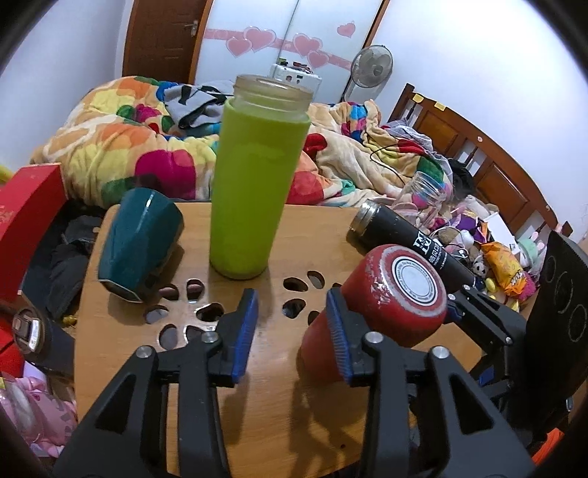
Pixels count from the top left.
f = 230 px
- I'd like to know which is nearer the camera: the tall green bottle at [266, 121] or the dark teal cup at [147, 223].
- the tall green bottle
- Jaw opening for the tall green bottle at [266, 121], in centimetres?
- 5.7 cm
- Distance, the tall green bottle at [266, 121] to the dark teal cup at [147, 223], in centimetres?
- 12.9 cm
